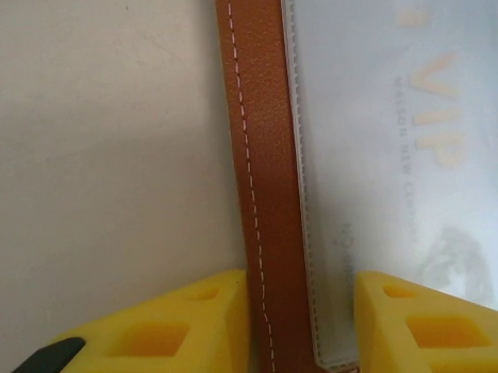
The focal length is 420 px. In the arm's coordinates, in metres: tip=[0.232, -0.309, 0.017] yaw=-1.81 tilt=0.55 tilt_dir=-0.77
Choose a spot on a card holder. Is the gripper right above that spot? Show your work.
Card holder: pixel (256, 148)
Where the gripper would land: (301, 291)
Gap right in the picture ≈ -0.011 m
Gap up in the picture ≈ 0.032 m
Picture right, in the arm's axes = (cos(yaw), sin(yaw)) = (cos(-1.81), sin(-1.81)) = (-0.237, -0.972)
Picture up, in the arm's axes = (-sin(yaw), cos(yaw)) = (0.972, -0.237)
Move = gap right × picture right + gap up × picture up = -0.011 × (-0.237, -0.972) + 0.032 × (0.972, -0.237) = (0.034, 0.003) m
New position = tip + move = (0.232, -0.309) + (0.034, 0.003) = (0.266, -0.306) m
Length of the move = √(0.034² + 0.003²) = 0.034 m
Lined up (within 0.02 m)? 0.034 ≥ 0.02, so no
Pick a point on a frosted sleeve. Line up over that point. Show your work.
Frosted sleeve: pixel (400, 148)
Where the gripper would land: (301, 291)
Gap right in the picture ≈ 0.021 m
Gap up in the picture ≈ 0.032 m
Picture right, in the arm's axes = (cos(yaw), sin(yaw)) = (cos(-1.81), sin(-1.81)) = (-0.237, -0.972)
Picture up, in the arm's axes = (-sin(yaw), cos(yaw)) = (0.972, -0.237)
Move = gap right × picture right + gap up × picture up = 0.021 × (-0.237, -0.972) + 0.032 × (0.972, -0.237) = (0.026, -0.028) m
New position = tip + move = (0.232, -0.309) + (0.026, -0.028) = (0.258, -0.337) m
Length of the move = √(0.026² + (-0.028)²) = 0.038 m
Lined up before moving (within 0.02 m)? 0.038 ≥ 0.02, so no
